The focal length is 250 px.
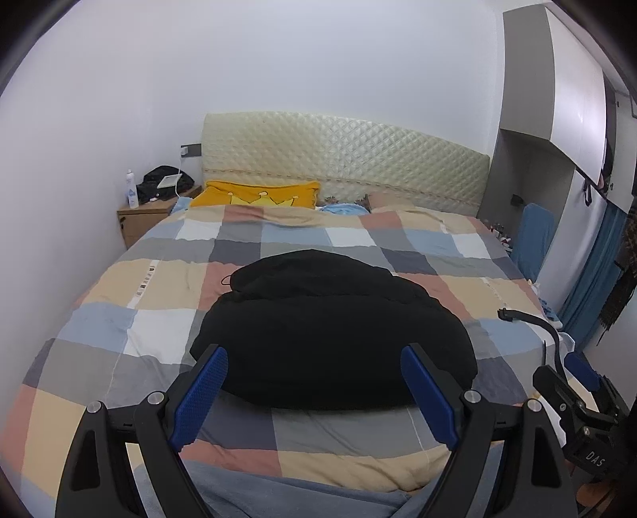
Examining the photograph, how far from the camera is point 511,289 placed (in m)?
0.802

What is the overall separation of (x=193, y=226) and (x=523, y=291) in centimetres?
147.7

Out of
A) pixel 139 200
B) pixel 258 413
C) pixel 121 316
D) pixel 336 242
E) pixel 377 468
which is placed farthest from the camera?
pixel 139 200

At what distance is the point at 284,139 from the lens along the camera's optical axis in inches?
46.28

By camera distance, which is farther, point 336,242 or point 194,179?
point 194,179

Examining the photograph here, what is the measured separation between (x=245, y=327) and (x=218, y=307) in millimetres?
79

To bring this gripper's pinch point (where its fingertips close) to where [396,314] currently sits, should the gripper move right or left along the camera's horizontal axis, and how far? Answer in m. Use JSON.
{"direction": "right", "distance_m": 0.139}

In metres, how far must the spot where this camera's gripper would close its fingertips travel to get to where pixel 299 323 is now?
0.236

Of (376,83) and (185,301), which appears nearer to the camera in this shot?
(185,301)

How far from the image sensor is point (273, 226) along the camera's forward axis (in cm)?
99.5

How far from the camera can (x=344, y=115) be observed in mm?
1165

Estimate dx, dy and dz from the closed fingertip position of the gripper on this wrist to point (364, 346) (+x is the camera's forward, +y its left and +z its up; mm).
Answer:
(234, -76, -73)

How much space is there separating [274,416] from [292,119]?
1321 millimetres

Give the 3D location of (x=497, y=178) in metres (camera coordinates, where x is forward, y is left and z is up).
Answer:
(1.209, -1.225, 0.661)

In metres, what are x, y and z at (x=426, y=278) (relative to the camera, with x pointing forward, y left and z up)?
(0.808, -0.393, -0.006)

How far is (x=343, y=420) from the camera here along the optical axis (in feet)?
1.265

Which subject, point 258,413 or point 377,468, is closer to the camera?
point 377,468

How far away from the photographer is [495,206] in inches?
52.09

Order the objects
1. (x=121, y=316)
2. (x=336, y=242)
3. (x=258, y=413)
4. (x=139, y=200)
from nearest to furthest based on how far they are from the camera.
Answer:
(x=258, y=413), (x=121, y=316), (x=336, y=242), (x=139, y=200)

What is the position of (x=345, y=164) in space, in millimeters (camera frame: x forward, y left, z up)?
(1249, -166, 620)

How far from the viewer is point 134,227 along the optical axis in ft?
3.651

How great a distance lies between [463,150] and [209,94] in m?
1.570

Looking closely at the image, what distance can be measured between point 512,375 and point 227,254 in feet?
3.158

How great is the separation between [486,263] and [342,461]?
1.050 metres

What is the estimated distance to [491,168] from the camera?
3.878 feet

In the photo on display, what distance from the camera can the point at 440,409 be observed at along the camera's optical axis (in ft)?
0.229

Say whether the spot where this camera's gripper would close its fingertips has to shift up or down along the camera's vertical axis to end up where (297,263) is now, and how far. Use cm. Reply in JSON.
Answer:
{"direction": "up", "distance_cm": 6.4}
